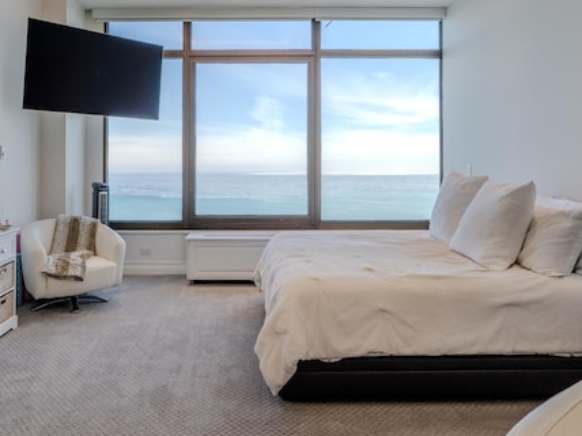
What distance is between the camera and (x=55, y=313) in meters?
3.61

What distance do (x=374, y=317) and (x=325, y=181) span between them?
9.95 feet

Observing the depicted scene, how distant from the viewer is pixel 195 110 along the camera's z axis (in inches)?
191

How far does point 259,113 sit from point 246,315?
251cm

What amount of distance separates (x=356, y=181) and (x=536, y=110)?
2.11 m

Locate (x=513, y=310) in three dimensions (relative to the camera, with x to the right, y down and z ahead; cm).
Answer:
(116, 48, 226)

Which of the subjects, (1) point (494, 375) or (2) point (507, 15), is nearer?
(1) point (494, 375)

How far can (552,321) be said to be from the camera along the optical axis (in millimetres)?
2275

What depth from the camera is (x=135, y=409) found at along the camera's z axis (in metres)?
2.19

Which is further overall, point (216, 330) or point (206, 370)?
point (216, 330)

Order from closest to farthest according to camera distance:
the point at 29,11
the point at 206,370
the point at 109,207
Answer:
the point at 206,370 → the point at 29,11 → the point at 109,207

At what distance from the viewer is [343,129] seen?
198 inches

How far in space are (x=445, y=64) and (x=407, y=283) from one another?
3.71 meters

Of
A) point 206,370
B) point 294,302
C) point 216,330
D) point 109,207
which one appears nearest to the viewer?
point 294,302

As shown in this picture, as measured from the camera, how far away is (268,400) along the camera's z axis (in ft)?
7.54

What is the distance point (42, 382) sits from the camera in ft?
7.98

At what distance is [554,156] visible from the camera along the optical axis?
10.7ft

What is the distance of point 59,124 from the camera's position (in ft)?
13.7

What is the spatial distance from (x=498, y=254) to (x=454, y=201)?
857mm

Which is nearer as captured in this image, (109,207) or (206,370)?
(206,370)

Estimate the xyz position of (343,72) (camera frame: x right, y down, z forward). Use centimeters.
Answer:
(64, -180, 500)

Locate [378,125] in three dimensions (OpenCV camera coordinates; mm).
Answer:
(1071, -1152, 5075)

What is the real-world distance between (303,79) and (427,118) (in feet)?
5.30
